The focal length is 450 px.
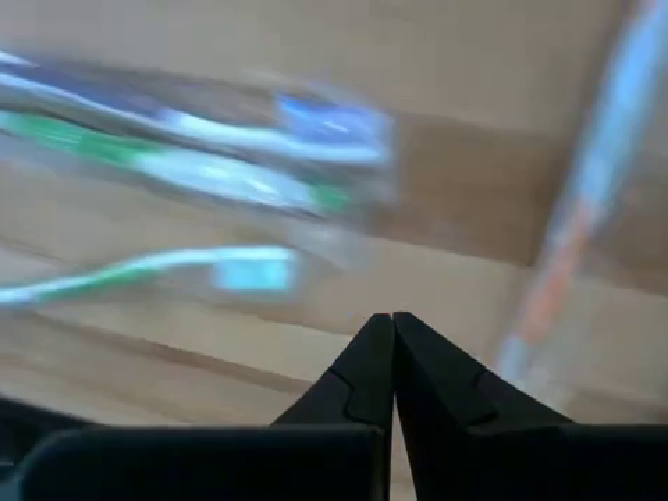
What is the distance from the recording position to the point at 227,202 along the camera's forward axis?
165mm

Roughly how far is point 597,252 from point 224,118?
4.95 inches

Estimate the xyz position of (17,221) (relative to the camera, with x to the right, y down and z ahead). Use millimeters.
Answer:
(-140, -13, 204)

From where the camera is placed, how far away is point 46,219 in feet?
0.653

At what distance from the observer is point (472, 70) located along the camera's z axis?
11.9 centimetres

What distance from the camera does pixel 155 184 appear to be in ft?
0.557

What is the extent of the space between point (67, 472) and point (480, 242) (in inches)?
5.29

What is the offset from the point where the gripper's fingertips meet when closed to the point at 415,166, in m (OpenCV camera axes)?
(0.009, -0.044, 0.030)

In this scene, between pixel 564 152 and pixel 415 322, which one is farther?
pixel 564 152

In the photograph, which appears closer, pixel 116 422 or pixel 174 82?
pixel 174 82

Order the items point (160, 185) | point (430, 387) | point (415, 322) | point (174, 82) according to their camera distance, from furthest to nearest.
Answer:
point (160, 185), point (174, 82), point (415, 322), point (430, 387)

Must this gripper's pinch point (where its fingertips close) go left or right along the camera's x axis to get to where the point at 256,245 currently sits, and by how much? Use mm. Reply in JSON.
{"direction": "left", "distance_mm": 45}

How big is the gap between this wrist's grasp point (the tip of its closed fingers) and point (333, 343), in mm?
93

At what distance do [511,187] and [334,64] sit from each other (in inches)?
2.50

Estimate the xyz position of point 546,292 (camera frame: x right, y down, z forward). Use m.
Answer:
(0.074, 0.015, 0.154)

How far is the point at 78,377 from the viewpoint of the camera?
27.5 cm

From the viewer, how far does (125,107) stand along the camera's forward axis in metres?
0.151

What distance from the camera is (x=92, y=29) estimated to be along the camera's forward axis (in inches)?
5.55

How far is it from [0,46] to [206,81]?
0.236 ft

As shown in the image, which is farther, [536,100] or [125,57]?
[125,57]

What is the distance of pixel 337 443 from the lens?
34 millimetres

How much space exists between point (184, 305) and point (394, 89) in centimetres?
13.7

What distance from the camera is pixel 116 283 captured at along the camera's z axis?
0.694 feet

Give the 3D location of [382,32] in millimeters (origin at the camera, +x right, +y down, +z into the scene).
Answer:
(13, -58, 120)

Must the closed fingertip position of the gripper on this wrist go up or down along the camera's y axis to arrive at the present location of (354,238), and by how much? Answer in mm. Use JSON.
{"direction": "up", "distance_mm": 23}

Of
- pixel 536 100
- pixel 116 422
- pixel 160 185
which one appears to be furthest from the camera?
pixel 116 422

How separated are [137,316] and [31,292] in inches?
2.35
